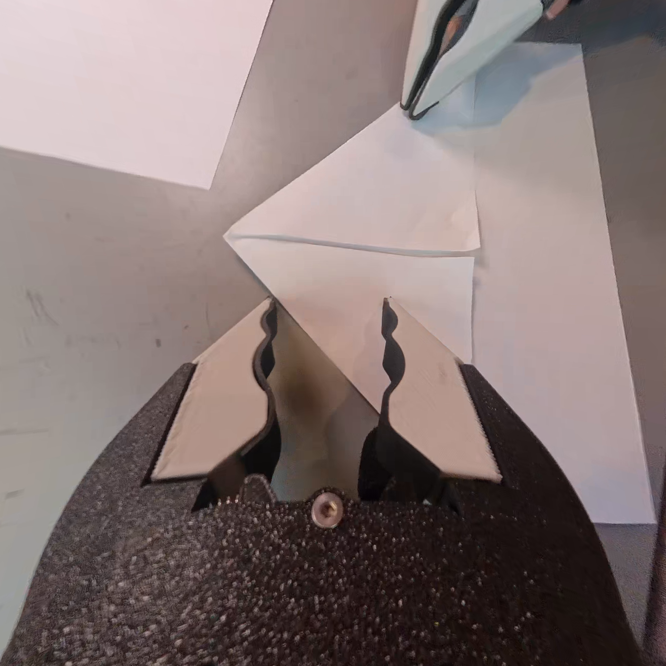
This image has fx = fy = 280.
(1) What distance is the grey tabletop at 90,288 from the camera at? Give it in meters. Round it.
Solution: 0.16 m
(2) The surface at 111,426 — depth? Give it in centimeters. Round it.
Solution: 14 cm
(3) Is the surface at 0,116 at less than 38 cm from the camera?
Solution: yes
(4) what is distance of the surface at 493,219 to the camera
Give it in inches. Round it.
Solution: 6 in
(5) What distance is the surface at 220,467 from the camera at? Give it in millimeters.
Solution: 63 mm
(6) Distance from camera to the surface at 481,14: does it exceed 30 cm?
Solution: no
